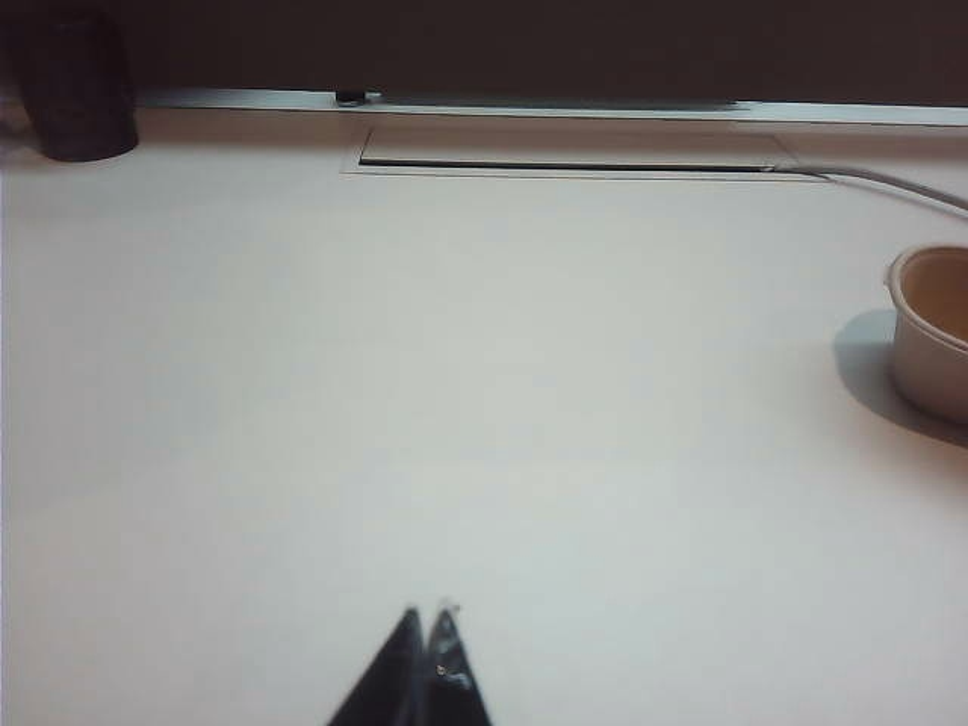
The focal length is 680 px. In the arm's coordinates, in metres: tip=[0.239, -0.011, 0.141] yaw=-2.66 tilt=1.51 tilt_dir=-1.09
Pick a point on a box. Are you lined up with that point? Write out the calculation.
Box: pixel (933, 331)
Where the gripper would land, going straight down: below the picture
Error right in the picture: about 0.193 m
Error up in the picture: about 0.194 m
Picture right, in the arm's axes = (cos(yaw), sin(yaw)) = (cos(-2.66), sin(-2.66)) = (-0.886, -0.463)
Picture up, in the arm's axes = (-sin(yaw), cos(yaw)) = (0.463, -0.886)
Move = error right * picture right + error up * picture up = 0.193 * (-0.886, -0.463) + 0.194 * (0.463, -0.886) = (-0.081, -0.261) m
Target = tip + move = (0.239, -0.011) + (-0.081, -0.261) = (0.158, -0.272) m
Length of the move = sqrt((-0.081)^2 + (-0.261)^2) = 0.273 m
Lined up (within 0.02 m)? 0.273 >= 0.02, so no
